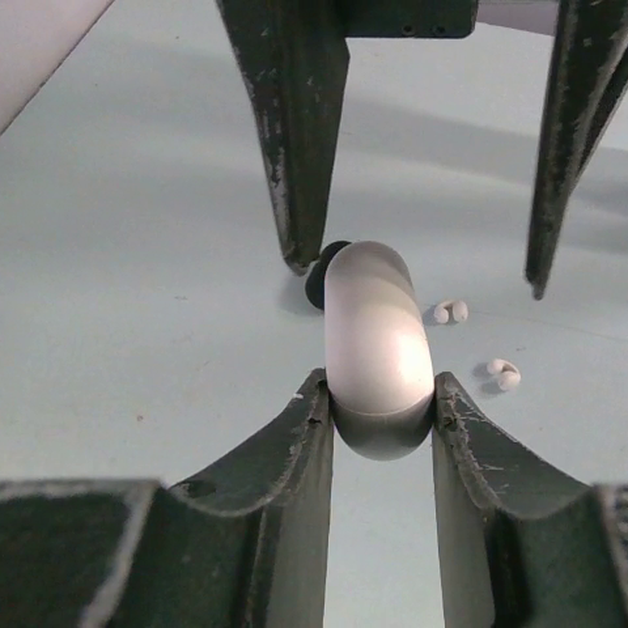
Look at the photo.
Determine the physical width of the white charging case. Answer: 1 inch.
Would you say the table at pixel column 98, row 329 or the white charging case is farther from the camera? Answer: The table.
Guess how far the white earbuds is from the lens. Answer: 19 inches.
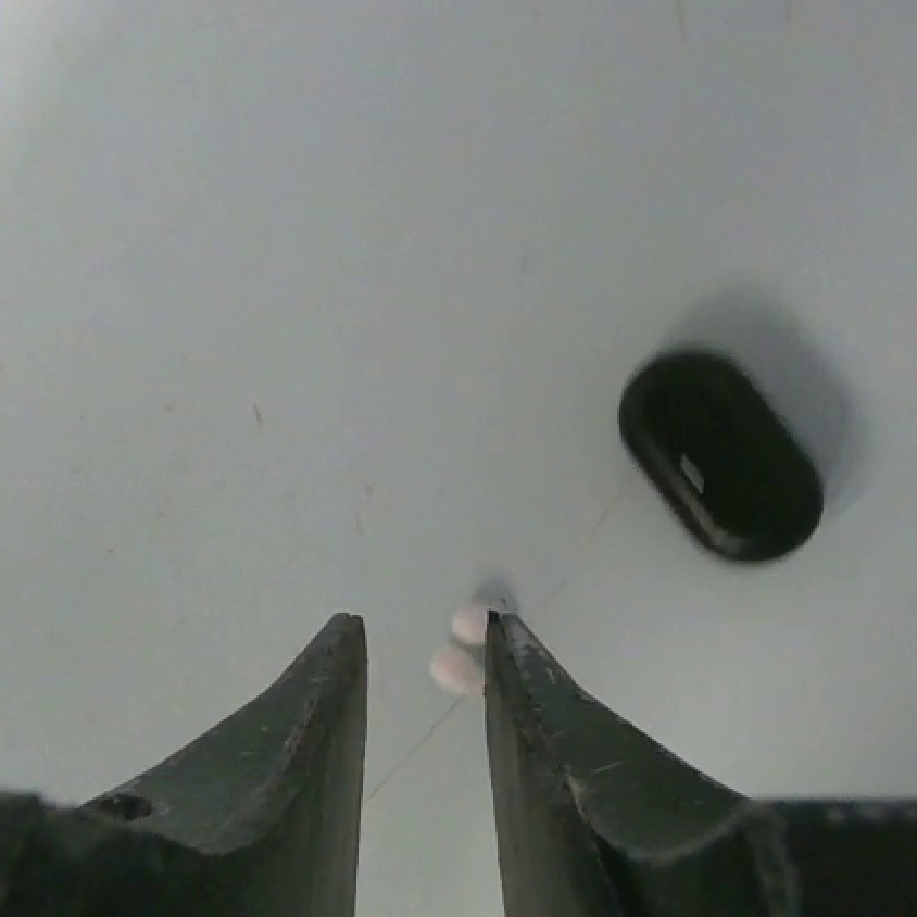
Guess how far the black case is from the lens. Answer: 10 inches.
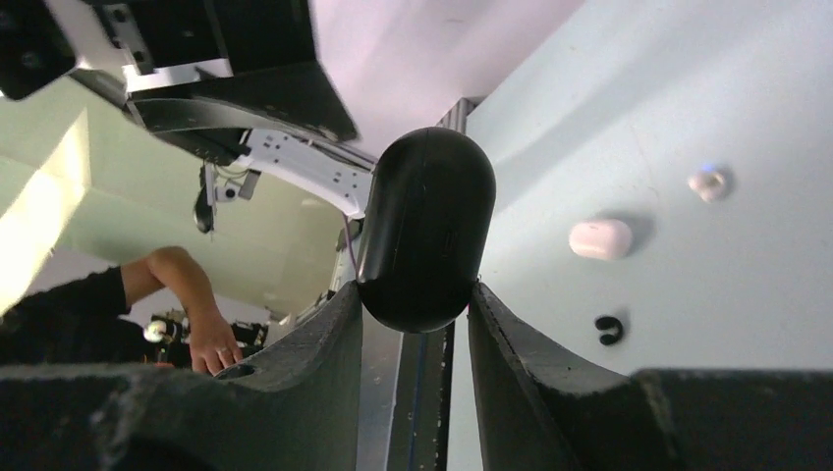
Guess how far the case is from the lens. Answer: 5 inches.
